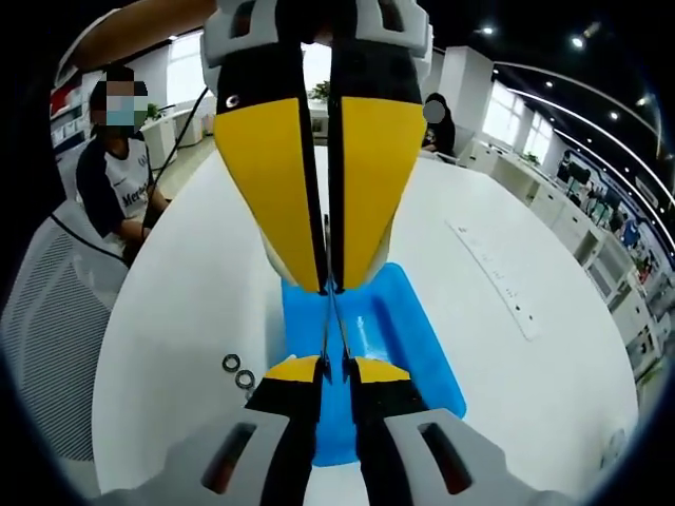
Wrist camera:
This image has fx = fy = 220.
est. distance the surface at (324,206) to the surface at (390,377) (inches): 13.7
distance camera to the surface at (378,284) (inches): 9.4
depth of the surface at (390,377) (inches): 3.2
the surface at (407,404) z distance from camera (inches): 2.6
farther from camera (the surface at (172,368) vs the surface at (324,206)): surface at (324,206)
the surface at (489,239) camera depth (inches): 15.8
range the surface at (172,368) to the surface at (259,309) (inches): 4.7
